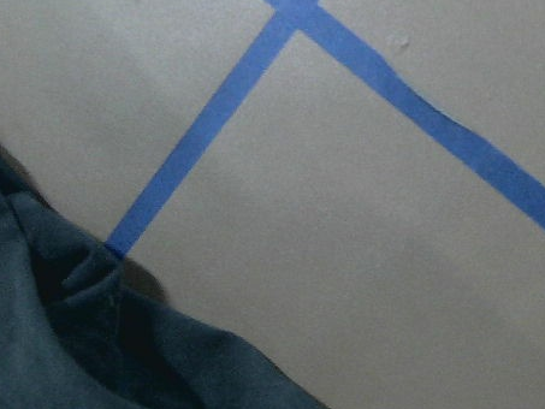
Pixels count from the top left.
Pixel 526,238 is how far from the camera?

The depth is 170 mm.

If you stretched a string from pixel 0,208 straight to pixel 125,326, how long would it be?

Around 64 mm.

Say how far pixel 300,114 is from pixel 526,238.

83 mm

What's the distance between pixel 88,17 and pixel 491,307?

That's roughly 180 mm.

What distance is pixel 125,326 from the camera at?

Somewhere near 204 mm.

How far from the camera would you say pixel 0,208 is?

Somewhere near 208 mm.

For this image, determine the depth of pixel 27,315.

About 191 mm from the camera.

